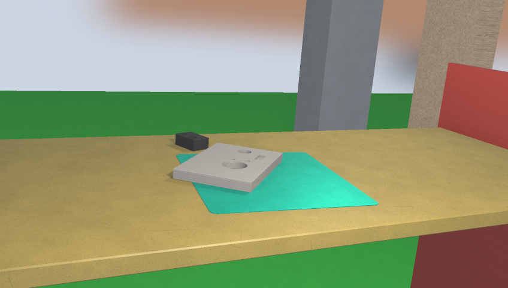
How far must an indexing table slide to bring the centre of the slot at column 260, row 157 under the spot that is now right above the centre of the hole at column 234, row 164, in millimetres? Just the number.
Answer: 80
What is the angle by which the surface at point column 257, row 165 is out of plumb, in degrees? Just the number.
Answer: 90
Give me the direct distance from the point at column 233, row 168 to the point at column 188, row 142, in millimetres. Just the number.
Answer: 206
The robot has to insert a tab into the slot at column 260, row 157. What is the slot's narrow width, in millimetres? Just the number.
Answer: 15
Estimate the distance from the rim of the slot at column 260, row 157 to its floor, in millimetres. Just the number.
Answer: 4
